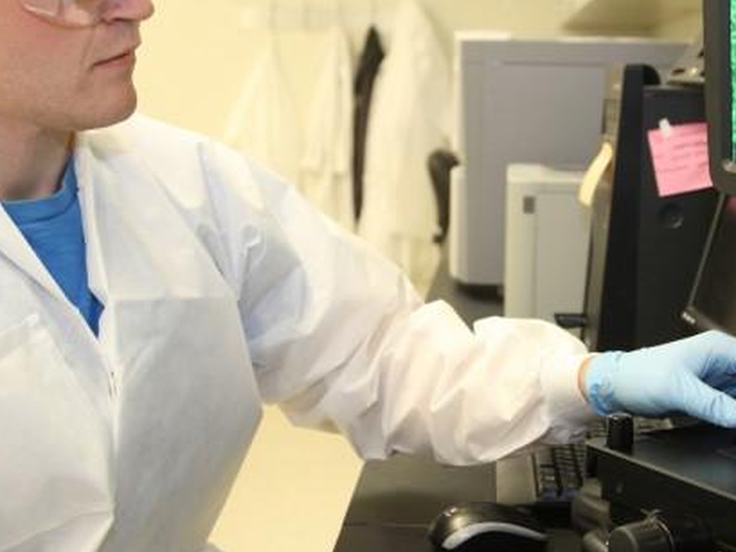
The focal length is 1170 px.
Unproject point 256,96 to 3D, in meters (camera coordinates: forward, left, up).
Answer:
(4.24, 0.40, 0.65)

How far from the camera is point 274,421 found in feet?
12.7

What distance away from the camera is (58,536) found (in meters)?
1.07

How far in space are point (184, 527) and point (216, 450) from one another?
9cm

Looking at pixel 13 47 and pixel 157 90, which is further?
pixel 157 90

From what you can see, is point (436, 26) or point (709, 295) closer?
point (709, 295)

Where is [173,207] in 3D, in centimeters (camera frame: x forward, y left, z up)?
(129, 21, 8)

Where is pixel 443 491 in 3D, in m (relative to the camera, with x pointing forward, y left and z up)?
(1.26, -0.08, -0.23)

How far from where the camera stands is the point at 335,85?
13.6 ft

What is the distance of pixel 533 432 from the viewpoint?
1211mm

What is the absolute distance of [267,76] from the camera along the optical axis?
13.9 feet

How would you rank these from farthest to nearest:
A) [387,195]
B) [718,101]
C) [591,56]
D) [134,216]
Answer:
1. [387,195]
2. [591,56]
3. [134,216]
4. [718,101]

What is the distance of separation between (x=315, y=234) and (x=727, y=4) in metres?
0.57

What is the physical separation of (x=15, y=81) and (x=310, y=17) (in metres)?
3.19

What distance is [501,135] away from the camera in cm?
233

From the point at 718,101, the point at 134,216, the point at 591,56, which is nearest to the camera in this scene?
the point at 718,101

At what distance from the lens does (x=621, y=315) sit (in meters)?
1.48

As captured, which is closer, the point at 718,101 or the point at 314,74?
the point at 718,101

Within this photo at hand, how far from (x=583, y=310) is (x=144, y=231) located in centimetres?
83

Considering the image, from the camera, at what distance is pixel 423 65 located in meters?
4.03

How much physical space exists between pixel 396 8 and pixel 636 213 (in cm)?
285

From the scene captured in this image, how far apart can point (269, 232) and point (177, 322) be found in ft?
0.63

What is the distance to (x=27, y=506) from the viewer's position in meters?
1.05
